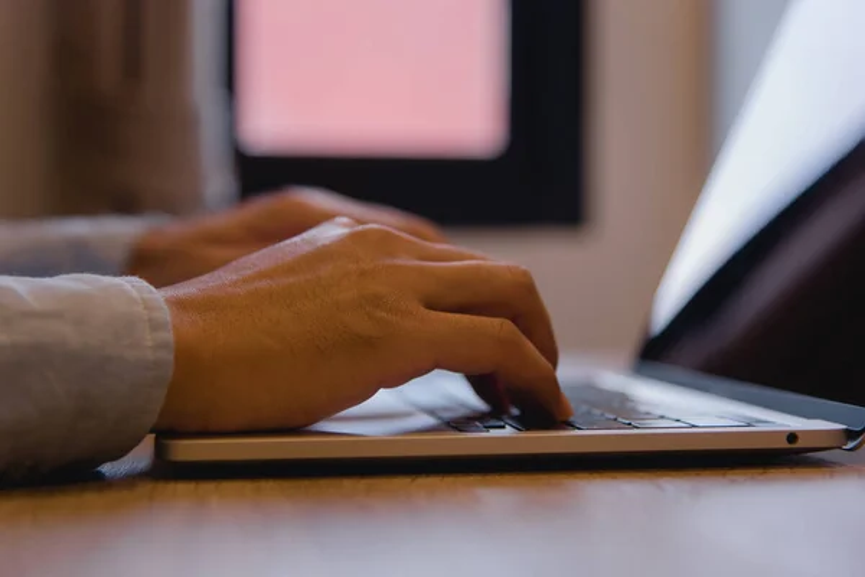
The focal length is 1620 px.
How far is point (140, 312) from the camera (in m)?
0.452
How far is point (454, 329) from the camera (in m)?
0.480
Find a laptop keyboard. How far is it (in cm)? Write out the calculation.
Position in the image: (610, 417)
Endpoints: (449, 423), (783, 426)
Apparent size = √((783 − 449)² + (426 − 423)²) = 334 px
Physical size ≈ 10.4 cm
Distance = focal length × physical size ÷ apparent size = 1620 × 10.4 ÷ 334 = 50.4 cm
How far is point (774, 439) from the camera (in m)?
0.455
